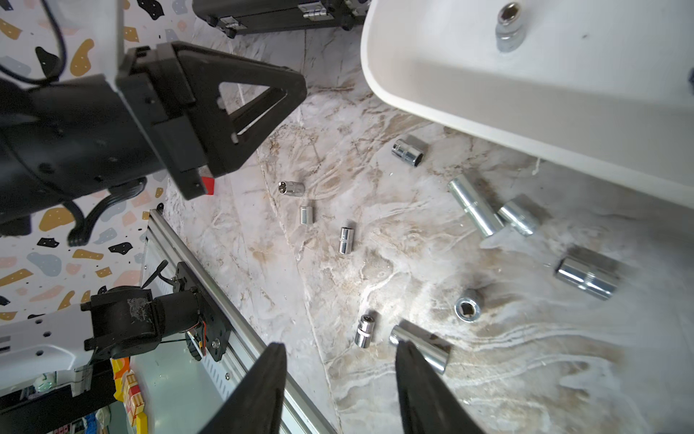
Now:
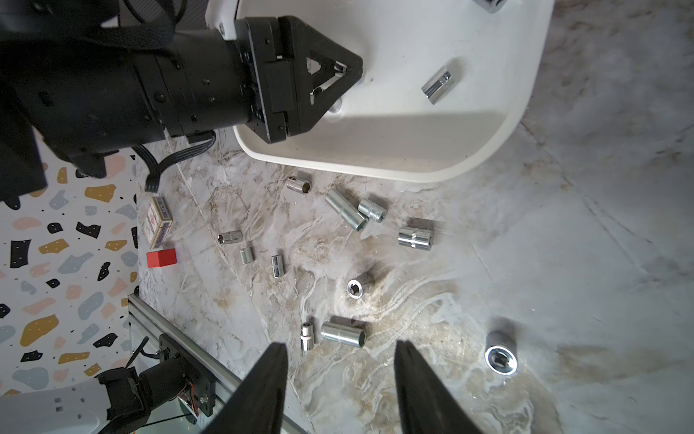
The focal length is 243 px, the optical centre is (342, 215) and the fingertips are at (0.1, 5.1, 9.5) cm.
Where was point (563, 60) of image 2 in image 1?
out of view
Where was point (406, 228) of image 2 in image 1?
[575, 260]
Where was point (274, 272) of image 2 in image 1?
[340, 245]
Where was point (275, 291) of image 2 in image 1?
[332, 266]
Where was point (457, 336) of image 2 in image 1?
[597, 415]
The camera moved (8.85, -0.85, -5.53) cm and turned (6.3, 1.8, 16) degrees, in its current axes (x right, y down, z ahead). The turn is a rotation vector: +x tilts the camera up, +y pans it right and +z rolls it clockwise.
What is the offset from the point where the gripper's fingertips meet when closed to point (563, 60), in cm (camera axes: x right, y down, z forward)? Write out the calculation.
Match in image 1: out of view, so can't triangulate
Depth by eye ≈ 15.7 cm
Right of the camera ≈ 14.3 cm
Down from the camera ≈ -9.3 cm
From the fingertips = (right, down, depth) - fingertips = (14.3, -9.3, 15.7) - (0.1, 5.1, 9.5) = (14.2, -14.4, 6.2) cm
If I closed now, would that point be between the fingertips? no
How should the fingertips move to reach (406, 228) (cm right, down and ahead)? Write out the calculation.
Match in image 1: (575, 260)
Lens distortion: small
Without the rotation = (575, 260) rotated by (-6.3, -1.8, -16) degrees = (570, 222)
Disparity in x = 570 - 406 = 164 px
Pixels from centre = 570 - 342 = 228 px
Depth = (focal length * move right - pixels from centre * move ahead) / disparity = (243 * 8.85 - 228 * (-5.53)) / 164 = (2150.55 - (-1260.84)) / 164 = 3411.39 / 164 = 20.8 cm
Right of the camera = (x - centre x) * depth / focal length = (406 - 342) * 20.8 / 243 = 5.5 cm
Down from the camera = (y - centre y) * depth / focal length = (228 - 215) * 20.8 / 243 = 1.1 cm
From the fingertips = (right, down, depth) - fingertips = (5.5, 1.1, 20.8) - (0.1, 5.1, 9.5) = (5.4, -4.0, 11.3) cm
If I closed now, would that point be between the fingertips? no
